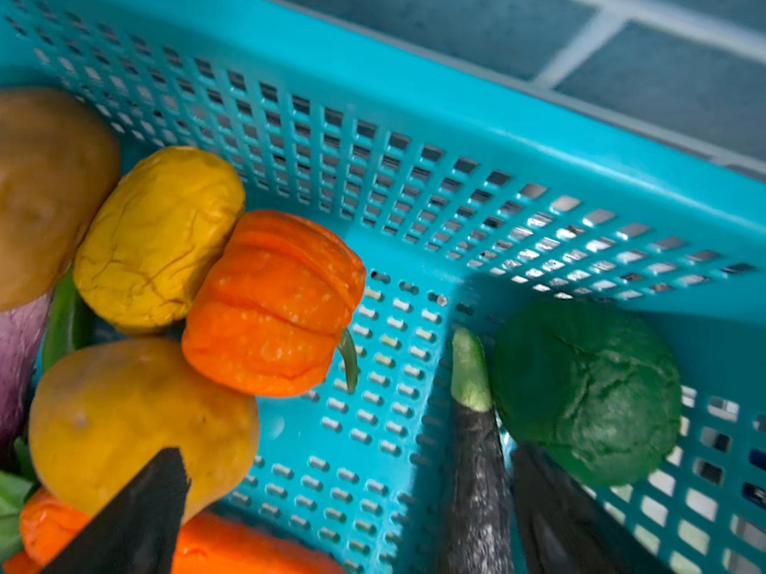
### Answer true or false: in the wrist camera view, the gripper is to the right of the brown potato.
True

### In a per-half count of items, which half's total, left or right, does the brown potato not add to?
Right

